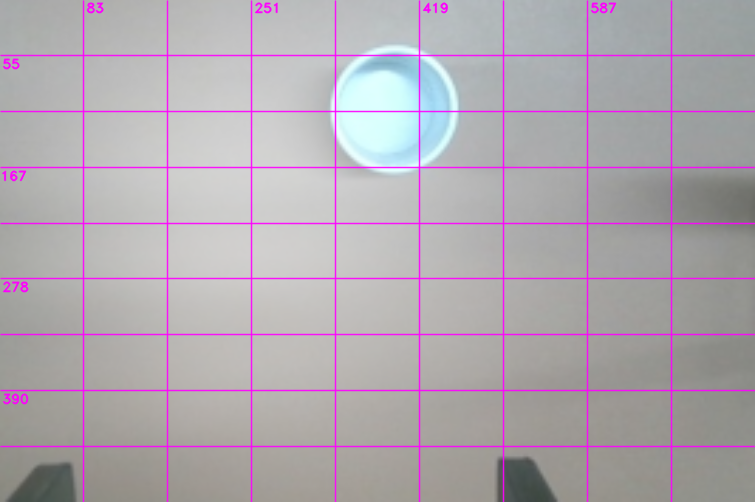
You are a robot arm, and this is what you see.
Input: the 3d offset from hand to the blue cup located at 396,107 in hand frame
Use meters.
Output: 0.065 to the right, 0.096 up and 0.434 forward
